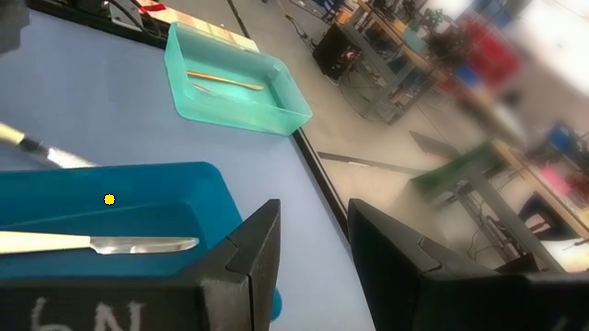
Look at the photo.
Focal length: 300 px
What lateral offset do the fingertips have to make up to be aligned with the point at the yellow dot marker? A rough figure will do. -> 21 centimeters left
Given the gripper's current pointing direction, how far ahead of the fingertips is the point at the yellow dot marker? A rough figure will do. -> 19 centimeters
